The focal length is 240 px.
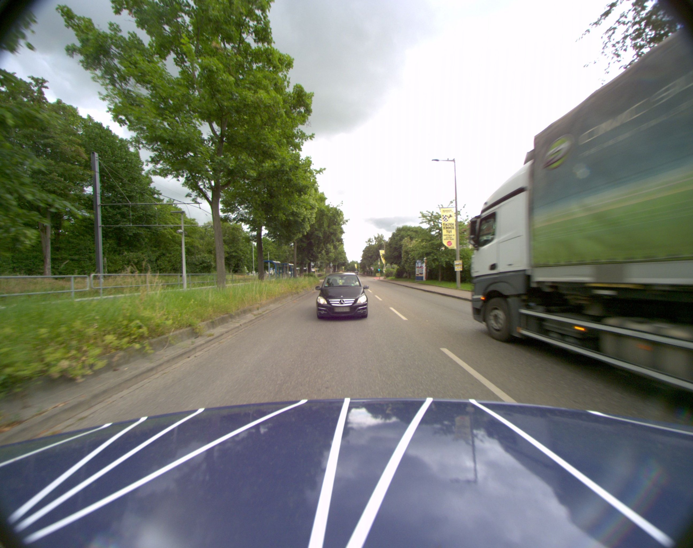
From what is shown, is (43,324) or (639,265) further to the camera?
(43,324)

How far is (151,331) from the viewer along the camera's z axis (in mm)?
4478

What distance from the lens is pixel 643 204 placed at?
2651 millimetres

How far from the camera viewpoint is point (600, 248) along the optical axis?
3.12 metres

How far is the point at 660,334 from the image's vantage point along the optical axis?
10.6ft

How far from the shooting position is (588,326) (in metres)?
3.47

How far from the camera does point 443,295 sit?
17487 mm

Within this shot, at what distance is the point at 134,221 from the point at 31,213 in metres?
25.6

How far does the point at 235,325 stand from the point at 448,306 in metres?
9.60

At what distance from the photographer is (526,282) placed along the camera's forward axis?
4525mm

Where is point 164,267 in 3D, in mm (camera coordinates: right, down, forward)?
(-21009, -1061, 27913)

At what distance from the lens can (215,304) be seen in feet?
24.4

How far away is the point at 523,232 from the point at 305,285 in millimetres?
17261

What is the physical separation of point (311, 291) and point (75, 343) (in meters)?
17.9

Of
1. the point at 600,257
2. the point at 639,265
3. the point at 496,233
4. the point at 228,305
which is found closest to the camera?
the point at 639,265

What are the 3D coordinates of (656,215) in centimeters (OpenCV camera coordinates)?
(321, -63, 253)

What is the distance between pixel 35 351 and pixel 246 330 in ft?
15.5

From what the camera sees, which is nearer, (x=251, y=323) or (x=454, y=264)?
(x=251, y=323)

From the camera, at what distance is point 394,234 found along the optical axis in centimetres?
4613

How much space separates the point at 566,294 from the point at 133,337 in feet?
23.0

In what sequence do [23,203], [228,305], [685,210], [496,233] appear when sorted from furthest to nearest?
[228,305], [496,233], [23,203], [685,210]

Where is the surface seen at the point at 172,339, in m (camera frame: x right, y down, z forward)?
(-3.72, 1.32, 5.17)

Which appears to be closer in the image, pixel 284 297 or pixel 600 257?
pixel 600 257
